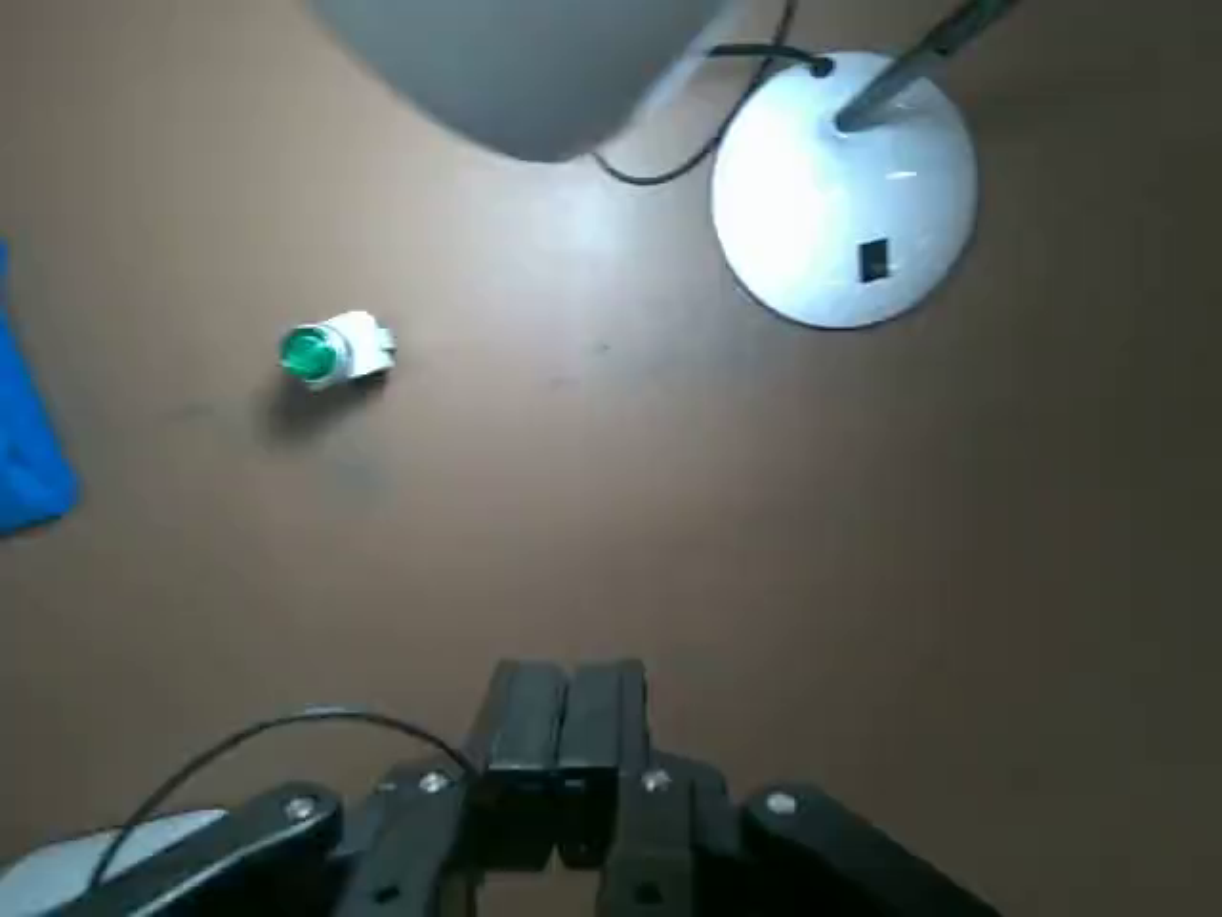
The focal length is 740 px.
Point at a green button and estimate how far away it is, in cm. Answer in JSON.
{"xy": [316, 352], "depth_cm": 32.8}
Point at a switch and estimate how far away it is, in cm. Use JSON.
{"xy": [877, 260], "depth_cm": 38.1}
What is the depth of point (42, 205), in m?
0.39
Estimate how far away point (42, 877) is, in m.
0.42
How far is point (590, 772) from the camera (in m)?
0.11
